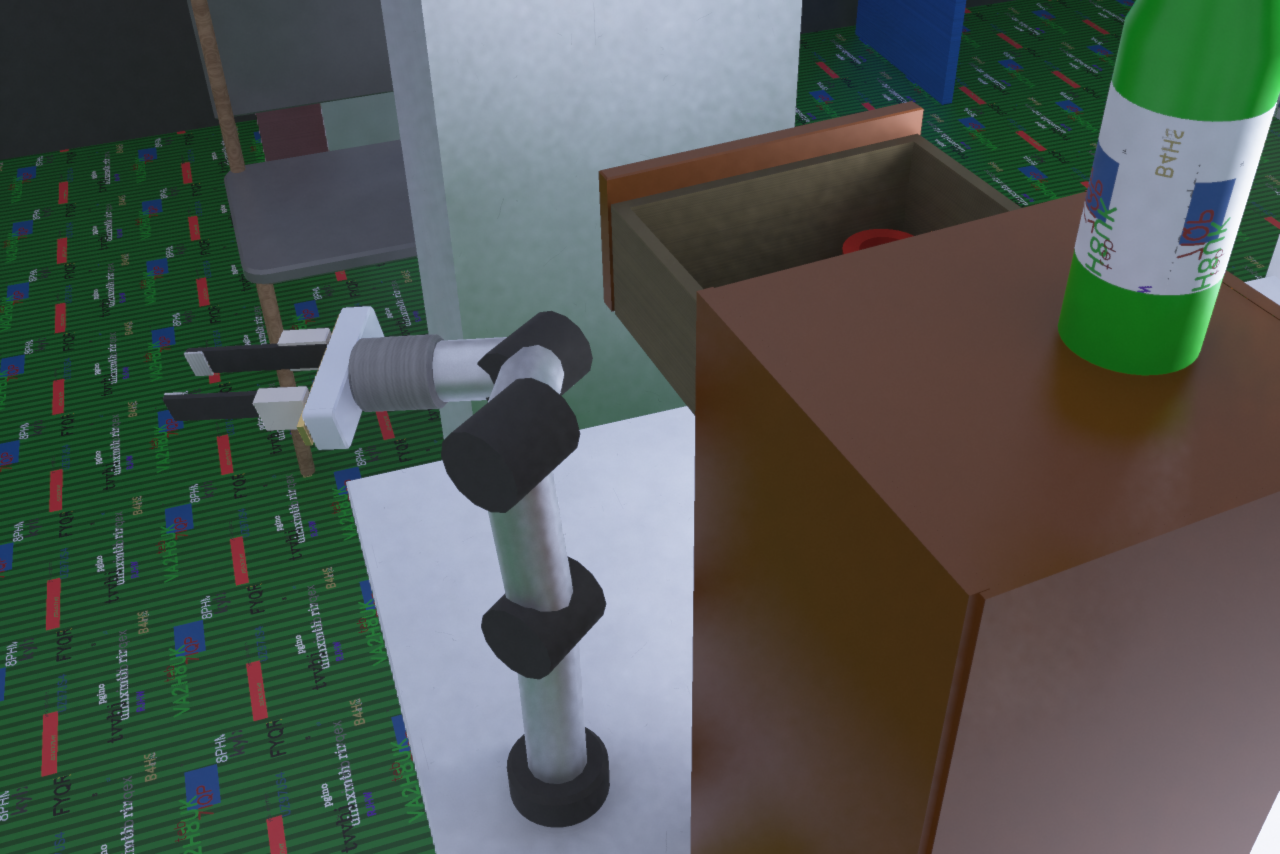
Could you check which is nearer to the camera, the spot at pixel (x=16, y=207) or the spot at pixel (x=703, y=592)?
Answer:
spot at pixel (x=703, y=592)
What's nearer the camera in this picture, the spot at pixel (x=537, y=811) or the spot at pixel (x=416, y=827)?
Answer:
spot at pixel (x=537, y=811)
Roughly how much farther back than the spot at pixel (x=571, y=678) is the spot at pixel (x=491, y=578)? Give it in inches. Leave out the unit.
Answer:
11.0
